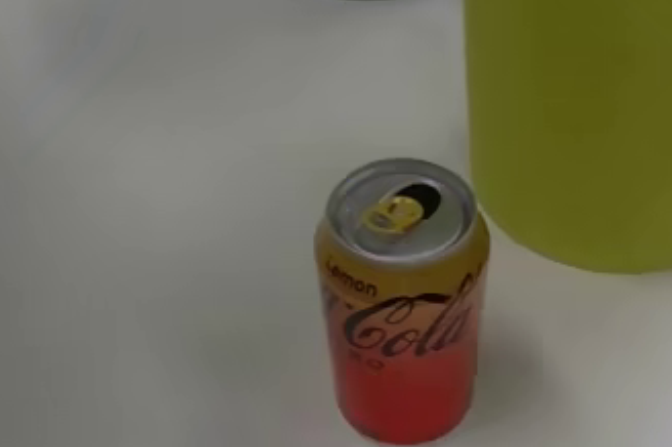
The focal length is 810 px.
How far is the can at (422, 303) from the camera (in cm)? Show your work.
Actual size ≈ 6.0 cm
Opposite edges: (320, 292), (479, 310)
Size in the image = √((479 - 320)² + (310 - 292)²) = 160 px
Distance from the camera = focal length · actual size / size in the image = 810 · 6.0 / 160 = 30.4 cm
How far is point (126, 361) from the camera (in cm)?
40.3
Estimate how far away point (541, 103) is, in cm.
36.1
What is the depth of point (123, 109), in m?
0.53
